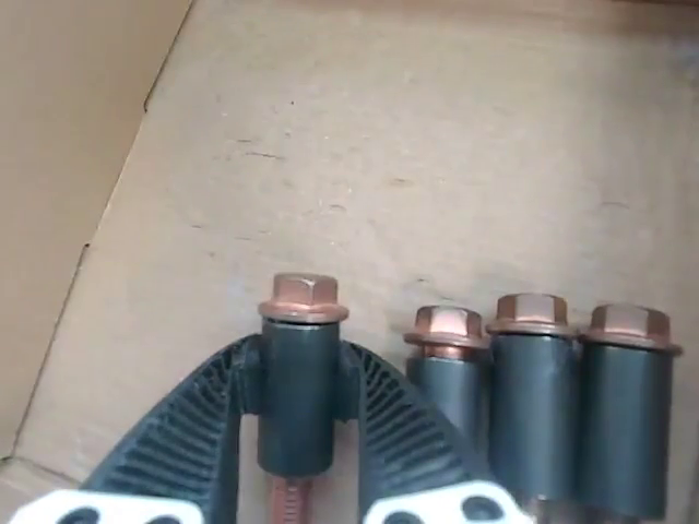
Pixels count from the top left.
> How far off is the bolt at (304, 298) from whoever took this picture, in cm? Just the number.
11.5
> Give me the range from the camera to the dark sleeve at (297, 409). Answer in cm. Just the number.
11.2
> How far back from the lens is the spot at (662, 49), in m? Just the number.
0.154
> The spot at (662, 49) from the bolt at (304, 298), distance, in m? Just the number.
0.137
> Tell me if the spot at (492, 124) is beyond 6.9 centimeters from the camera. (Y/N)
Y
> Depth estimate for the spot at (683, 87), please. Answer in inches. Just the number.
5.9
